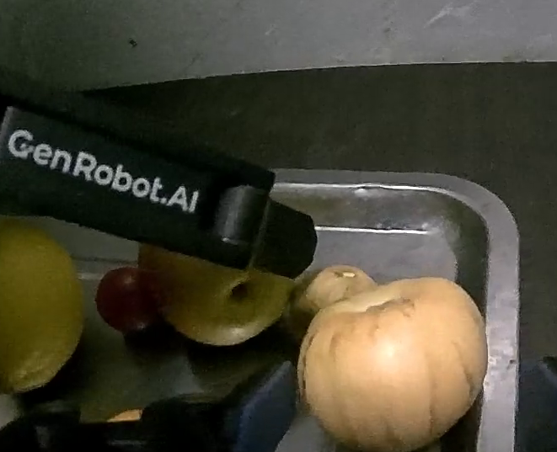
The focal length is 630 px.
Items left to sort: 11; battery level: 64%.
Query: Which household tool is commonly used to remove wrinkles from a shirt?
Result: A clothes iron
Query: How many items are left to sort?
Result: There are 11 items left to sort.
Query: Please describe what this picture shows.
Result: A black device labelled GenRobot.AI extends over a shiny metal tray holding several rounded, fruit-like items in yellow, red and pale orange.
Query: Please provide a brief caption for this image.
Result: Robotic device above a tray of produce
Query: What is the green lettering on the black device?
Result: The lettering is white: GenRobot.AI.
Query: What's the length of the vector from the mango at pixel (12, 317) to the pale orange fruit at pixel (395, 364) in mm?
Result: 125 millimetres
